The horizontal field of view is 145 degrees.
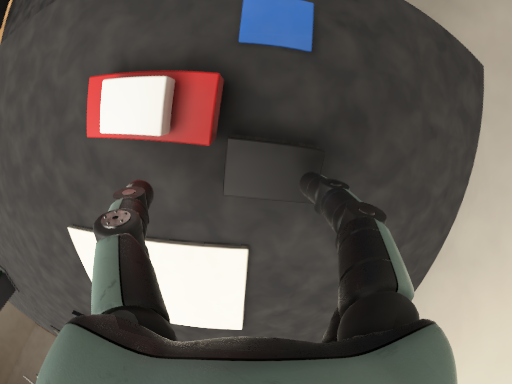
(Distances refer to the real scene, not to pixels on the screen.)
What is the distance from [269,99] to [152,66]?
0.403 ft

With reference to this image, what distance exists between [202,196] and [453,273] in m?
0.590

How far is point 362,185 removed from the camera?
219 mm

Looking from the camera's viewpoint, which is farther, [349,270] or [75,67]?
[75,67]

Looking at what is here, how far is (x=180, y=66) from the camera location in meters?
0.158

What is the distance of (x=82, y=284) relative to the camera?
269 mm

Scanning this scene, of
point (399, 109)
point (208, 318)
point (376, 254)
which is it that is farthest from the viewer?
point (208, 318)

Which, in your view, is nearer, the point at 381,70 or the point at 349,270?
the point at 349,270

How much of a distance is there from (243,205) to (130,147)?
14.0 cm

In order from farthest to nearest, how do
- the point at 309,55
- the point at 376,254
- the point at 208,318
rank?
the point at 208,318
the point at 309,55
the point at 376,254

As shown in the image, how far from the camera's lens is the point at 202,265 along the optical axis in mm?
240

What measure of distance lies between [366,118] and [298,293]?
0.864 ft

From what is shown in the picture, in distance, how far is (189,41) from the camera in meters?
0.149

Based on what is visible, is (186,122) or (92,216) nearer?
(186,122)

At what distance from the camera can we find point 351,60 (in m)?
0.163

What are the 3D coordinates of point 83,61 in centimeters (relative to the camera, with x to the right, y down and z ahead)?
(-19.9, -15.1, 13.7)

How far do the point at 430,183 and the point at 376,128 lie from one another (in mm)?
144

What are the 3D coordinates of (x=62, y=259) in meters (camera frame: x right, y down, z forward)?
(-0.369, 0.129, 0.244)

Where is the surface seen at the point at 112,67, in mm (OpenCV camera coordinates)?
(-153, -132, 148)

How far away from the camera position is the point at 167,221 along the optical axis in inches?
8.72

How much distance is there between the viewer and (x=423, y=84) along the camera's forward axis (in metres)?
0.170

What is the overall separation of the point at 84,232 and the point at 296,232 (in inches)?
11.67

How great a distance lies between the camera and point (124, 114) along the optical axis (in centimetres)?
12.3
